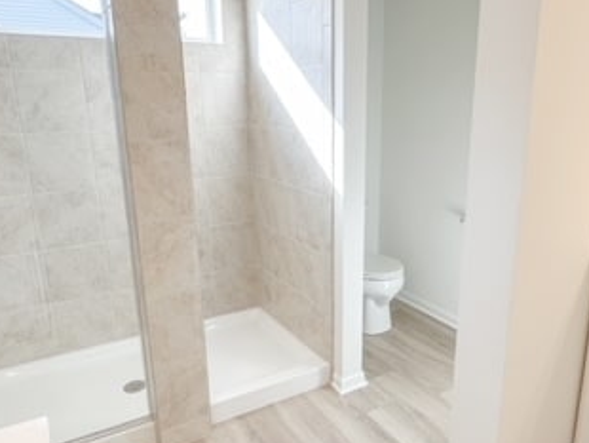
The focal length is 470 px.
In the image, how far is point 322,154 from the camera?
7.62ft

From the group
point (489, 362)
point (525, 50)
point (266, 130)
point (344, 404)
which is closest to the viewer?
point (525, 50)

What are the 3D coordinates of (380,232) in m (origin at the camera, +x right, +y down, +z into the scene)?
(0.68, 0.09, 3.58)

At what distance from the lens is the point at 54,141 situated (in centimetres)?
251

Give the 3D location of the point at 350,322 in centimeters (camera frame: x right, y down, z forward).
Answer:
(30, 51, 238)

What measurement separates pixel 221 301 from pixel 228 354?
43cm

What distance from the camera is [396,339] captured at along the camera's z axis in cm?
294

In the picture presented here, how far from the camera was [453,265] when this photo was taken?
302cm

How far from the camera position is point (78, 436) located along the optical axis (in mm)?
2054

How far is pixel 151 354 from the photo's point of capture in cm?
199

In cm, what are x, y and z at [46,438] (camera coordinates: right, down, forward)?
(-48, 42, 95)

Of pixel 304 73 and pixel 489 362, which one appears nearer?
pixel 489 362

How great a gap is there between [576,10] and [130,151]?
1530 mm

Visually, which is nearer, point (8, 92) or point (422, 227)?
point (8, 92)

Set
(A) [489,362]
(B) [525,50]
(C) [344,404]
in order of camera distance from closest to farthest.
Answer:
(B) [525,50] < (A) [489,362] < (C) [344,404]

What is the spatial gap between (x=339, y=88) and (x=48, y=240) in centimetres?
172

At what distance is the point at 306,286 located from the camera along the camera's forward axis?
8.64ft

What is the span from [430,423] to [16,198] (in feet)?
7.62

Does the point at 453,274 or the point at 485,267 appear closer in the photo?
the point at 485,267

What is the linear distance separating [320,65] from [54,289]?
1.84 m

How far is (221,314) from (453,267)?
5.11 feet

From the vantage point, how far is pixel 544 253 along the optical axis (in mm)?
1475

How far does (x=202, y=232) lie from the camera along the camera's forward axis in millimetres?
2994
